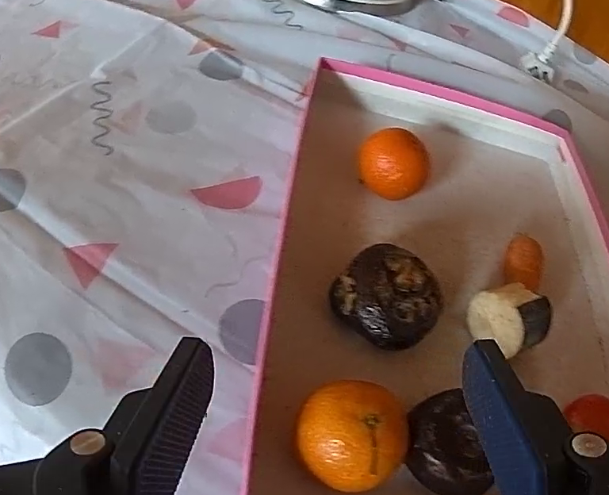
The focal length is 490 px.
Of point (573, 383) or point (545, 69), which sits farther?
point (545, 69)

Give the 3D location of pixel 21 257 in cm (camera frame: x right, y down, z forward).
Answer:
(-13.1, 0.6, 19.8)

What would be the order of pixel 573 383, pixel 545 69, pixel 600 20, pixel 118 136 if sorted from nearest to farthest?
pixel 573 383 → pixel 118 136 → pixel 545 69 → pixel 600 20

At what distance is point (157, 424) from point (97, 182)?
0.183 m

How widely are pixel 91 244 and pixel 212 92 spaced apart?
0.137 meters

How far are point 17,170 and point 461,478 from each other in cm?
25.3

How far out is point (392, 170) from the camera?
0.801 feet

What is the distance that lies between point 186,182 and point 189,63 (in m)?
0.112

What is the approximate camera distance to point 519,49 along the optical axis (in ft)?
1.466

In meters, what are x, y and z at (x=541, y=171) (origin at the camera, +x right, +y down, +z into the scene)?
(0.169, -0.053, 0.315)

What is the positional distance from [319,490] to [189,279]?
105 mm

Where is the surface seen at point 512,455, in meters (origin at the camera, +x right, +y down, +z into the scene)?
(0.037, 0.039, 0.078)

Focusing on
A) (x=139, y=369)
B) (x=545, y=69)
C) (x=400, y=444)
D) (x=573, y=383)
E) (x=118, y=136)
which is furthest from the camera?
(x=545, y=69)

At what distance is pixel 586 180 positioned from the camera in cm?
27.9

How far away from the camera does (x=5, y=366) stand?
16.9 centimetres

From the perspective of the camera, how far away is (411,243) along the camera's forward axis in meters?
0.250

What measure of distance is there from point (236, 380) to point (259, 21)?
0.293 metres

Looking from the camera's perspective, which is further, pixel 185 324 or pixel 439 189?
pixel 439 189

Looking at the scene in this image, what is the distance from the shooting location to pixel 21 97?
0.263m

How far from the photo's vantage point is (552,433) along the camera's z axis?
0.075 metres

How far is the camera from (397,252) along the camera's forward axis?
0.208 m

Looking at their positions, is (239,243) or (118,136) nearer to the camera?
(239,243)

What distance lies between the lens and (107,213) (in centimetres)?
22.4
